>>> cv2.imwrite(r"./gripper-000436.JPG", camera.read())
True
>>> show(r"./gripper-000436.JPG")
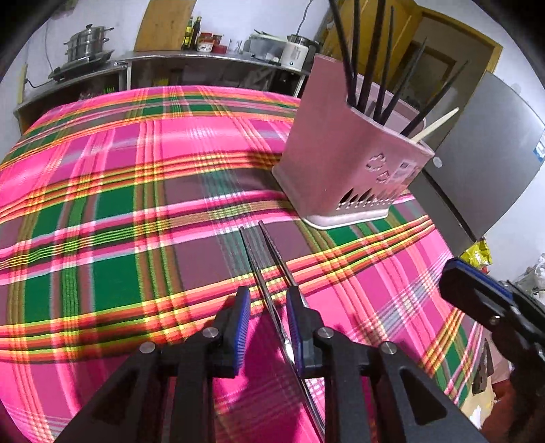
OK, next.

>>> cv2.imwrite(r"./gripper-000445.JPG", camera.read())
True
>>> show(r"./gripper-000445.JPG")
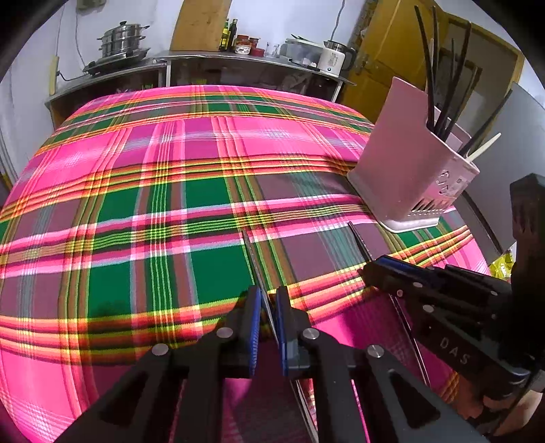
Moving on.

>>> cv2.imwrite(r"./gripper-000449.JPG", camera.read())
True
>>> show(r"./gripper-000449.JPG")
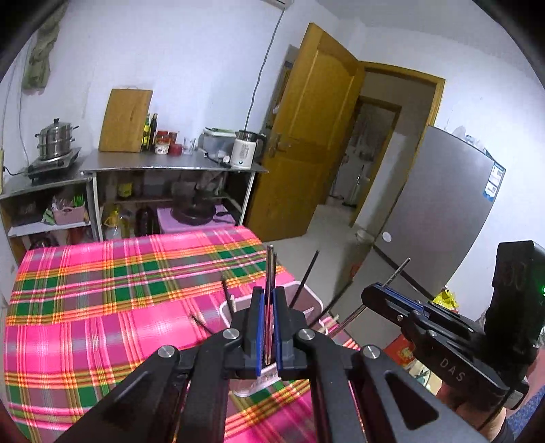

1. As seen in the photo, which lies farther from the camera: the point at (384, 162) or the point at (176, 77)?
point at (384, 162)
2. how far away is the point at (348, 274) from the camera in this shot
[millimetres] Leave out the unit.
1946
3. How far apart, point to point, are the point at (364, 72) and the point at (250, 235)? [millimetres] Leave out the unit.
1956
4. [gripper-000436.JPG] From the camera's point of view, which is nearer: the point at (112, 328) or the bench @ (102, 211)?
point at (112, 328)
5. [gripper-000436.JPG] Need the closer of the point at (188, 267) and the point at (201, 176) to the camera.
point at (188, 267)
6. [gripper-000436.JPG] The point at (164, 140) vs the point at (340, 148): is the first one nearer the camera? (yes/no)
No.
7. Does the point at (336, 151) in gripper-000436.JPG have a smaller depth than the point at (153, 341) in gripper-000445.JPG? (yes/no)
No.
